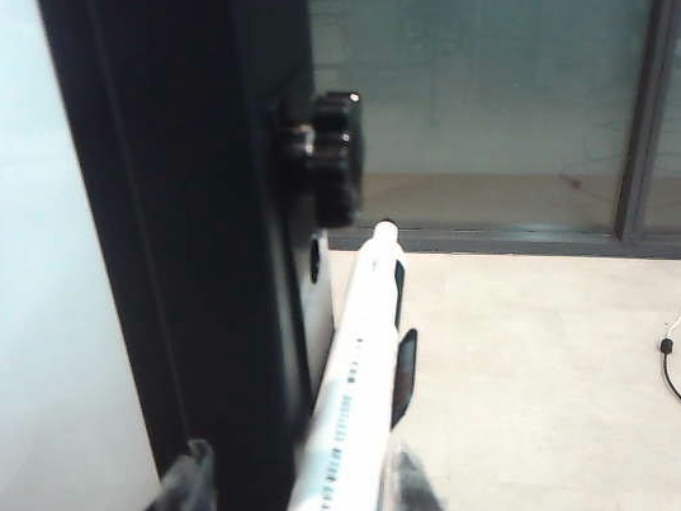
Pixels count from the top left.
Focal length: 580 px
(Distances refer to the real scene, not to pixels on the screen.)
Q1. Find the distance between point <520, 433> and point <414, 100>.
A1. Around 0.92 m.

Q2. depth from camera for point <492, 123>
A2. Around 1.61 m.

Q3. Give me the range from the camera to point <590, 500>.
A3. Around 1.03 m.

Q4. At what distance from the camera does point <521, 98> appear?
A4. Around 1.56 m.

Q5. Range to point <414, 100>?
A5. Around 1.61 m.

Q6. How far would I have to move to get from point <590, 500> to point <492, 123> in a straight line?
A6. Around 0.99 m.

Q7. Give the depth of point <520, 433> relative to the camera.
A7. Around 1.16 m.

